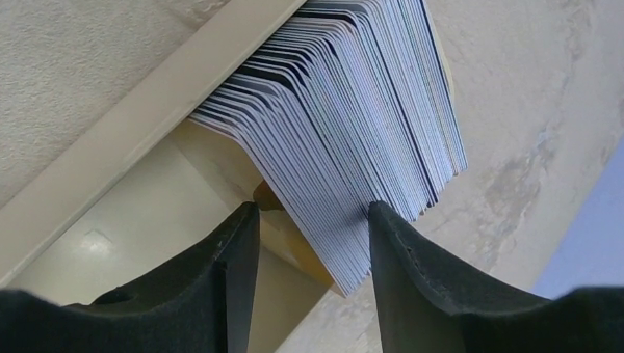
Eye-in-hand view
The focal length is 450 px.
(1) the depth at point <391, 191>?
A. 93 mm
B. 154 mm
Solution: B. 154 mm
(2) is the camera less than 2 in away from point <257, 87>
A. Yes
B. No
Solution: B. No
